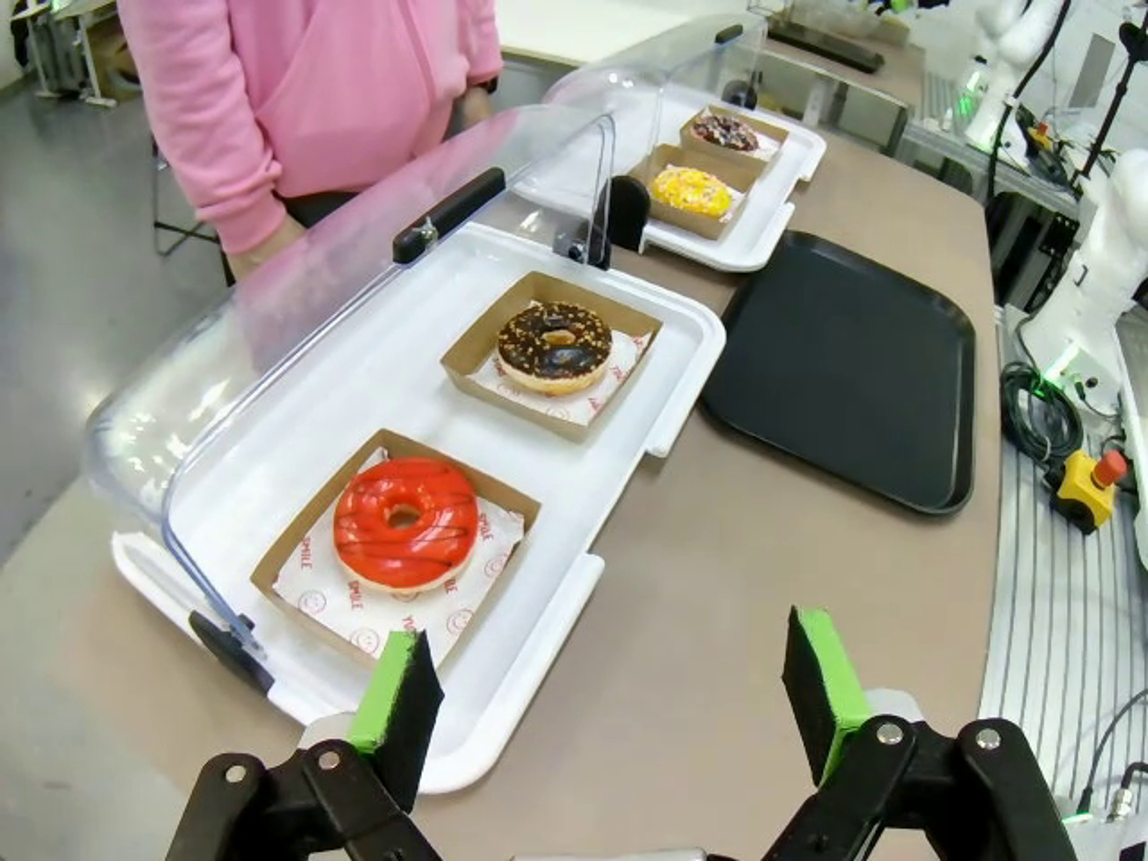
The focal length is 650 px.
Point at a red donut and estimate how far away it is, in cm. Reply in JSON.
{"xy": [404, 512], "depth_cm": 41.0}
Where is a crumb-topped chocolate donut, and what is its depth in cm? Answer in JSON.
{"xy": [556, 341], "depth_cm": 52.9}
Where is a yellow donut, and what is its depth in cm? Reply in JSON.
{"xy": [691, 189], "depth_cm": 69.8}
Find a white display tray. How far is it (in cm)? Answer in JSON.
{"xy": [372, 375], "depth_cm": 52.5}
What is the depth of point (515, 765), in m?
0.35
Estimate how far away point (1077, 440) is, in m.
0.72
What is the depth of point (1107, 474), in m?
0.62
